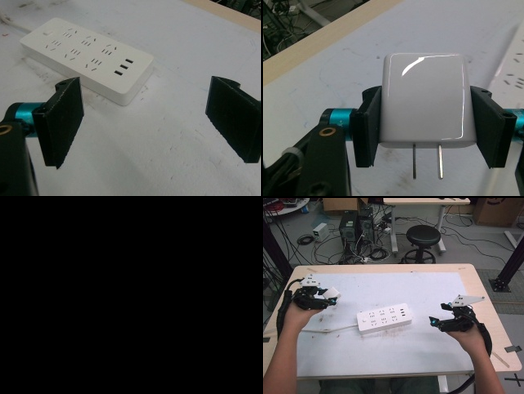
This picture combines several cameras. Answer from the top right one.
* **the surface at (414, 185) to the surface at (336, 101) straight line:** 15.7 cm.
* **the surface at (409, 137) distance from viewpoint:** 8.8 cm.
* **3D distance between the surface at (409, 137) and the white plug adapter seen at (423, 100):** 2.1 cm.
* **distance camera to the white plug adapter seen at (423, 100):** 9.4 cm.
